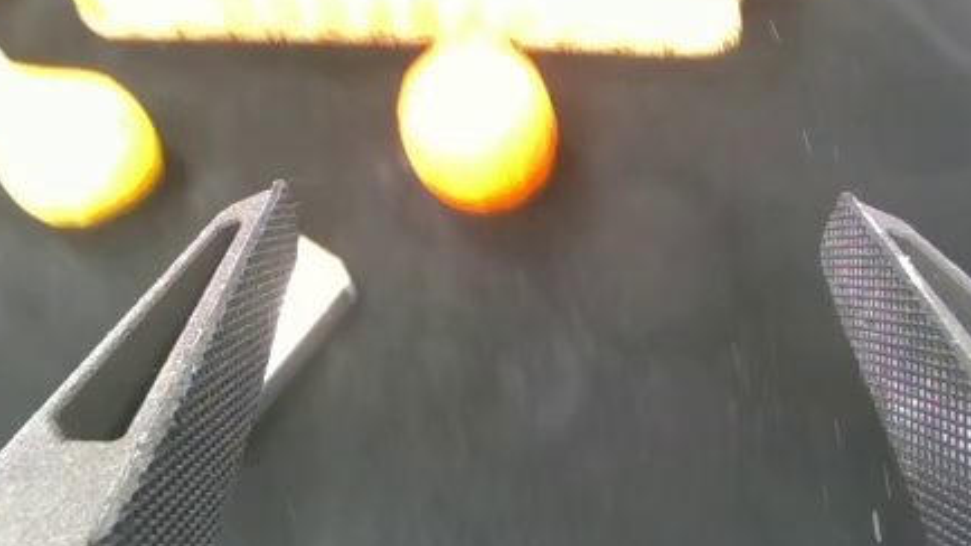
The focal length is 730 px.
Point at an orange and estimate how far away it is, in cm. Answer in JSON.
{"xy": [473, 106], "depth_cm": 31.3}
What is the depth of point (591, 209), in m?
0.36
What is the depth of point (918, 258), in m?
0.10
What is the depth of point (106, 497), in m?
0.07
